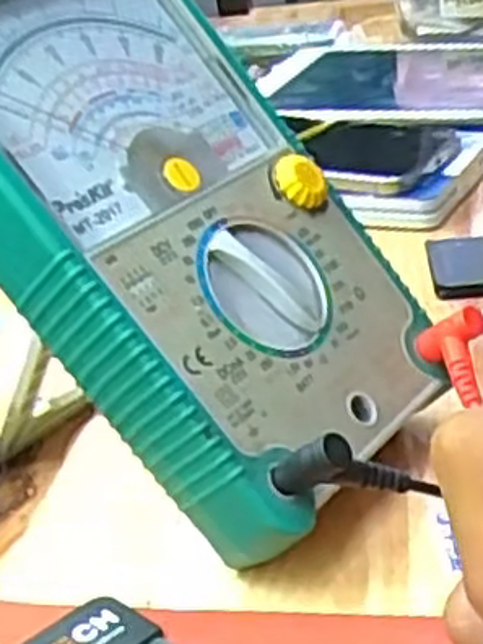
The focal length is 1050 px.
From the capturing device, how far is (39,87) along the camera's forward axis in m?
0.305

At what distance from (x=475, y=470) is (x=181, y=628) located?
13.3 centimetres

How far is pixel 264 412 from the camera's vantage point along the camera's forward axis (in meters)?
0.287

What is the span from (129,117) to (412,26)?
598 millimetres

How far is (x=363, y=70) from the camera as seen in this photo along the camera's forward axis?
0.748 m

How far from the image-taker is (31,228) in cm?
27.9

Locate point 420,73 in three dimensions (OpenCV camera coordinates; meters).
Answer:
(0.140, -0.190, 0.844)

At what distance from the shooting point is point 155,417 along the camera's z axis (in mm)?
279

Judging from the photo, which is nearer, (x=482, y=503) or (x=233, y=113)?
(x=482, y=503)

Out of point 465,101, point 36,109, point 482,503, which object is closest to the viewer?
point 482,503

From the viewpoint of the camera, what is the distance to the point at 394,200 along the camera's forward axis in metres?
0.521

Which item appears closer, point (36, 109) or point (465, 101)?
point (36, 109)

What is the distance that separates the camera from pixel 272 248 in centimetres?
31.9

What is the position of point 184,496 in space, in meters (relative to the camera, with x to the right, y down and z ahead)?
(-0.016, 0.048, 0.288)

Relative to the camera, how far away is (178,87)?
0.335 m

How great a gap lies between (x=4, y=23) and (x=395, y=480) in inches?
6.39

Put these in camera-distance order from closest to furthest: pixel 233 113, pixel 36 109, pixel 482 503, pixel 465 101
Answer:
pixel 482 503 → pixel 36 109 → pixel 233 113 → pixel 465 101

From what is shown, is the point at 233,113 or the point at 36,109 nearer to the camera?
the point at 36,109

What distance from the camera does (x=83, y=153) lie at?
30.3 cm

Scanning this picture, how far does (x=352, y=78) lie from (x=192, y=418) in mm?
505

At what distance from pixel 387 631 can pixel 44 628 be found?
0.299 ft

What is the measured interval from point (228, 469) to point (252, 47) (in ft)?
2.065

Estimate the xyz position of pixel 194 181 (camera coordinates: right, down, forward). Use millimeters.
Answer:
(-13, -39, 313)
